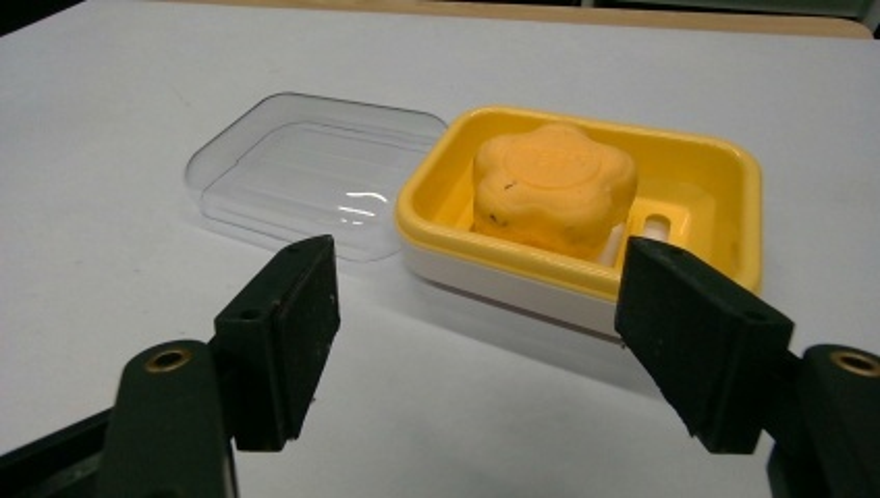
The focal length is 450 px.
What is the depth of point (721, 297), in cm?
7.1
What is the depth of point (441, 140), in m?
0.20
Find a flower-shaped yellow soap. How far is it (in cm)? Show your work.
Pixel: (555, 179)
Edges: (473, 165), (630, 206)
Apparent size = sqrt((630 - 473)**2 + (206 - 165)**2) = 162 px
Real size ~ 6.2 cm
Distance = focal length * real size / apparent size = 450 * 6.2 / 162 = 17.2 cm
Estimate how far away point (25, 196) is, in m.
0.27
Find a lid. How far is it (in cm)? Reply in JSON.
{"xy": [297, 177], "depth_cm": 25.6}
